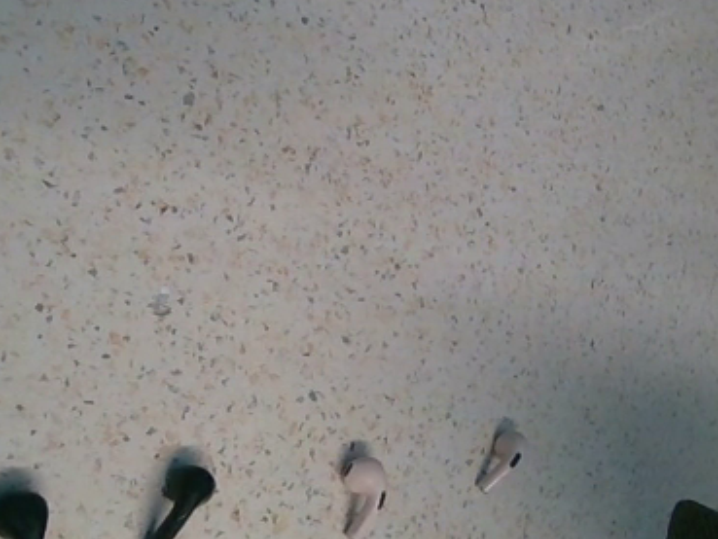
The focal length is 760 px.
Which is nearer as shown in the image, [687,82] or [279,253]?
[279,253]

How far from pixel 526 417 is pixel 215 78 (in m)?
0.221

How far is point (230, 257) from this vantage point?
26.6 cm

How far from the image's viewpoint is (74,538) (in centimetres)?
22.5

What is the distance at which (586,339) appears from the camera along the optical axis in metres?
0.411

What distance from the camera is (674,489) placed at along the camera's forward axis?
0.469 m

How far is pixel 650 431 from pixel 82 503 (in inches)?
13.35

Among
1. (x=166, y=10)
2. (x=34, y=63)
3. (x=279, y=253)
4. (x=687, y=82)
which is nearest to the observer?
(x=34, y=63)

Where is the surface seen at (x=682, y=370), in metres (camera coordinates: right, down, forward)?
(0.196, 0.062, 0.478)

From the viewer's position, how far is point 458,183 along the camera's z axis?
0.347 meters

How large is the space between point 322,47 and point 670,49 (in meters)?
0.279

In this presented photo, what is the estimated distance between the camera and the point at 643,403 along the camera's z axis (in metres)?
0.448

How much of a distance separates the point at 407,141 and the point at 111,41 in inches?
5.30

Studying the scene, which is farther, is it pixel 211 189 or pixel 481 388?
pixel 481 388

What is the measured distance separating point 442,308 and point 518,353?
0.058m

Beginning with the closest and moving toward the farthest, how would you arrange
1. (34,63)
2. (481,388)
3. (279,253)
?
(34,63)
(279,253)
(481,388)

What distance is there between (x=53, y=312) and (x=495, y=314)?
0.683 ft

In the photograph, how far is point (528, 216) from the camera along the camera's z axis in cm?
38.0

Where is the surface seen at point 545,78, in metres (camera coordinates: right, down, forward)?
(0.094, -0.097, 0.393)

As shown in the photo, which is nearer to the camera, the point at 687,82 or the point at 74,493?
the point at 74,493

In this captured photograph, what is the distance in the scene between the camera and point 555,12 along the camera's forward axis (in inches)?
15.76

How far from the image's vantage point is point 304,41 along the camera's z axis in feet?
0.949

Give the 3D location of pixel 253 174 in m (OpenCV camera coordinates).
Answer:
(-0.038, -0.035, 0.273)
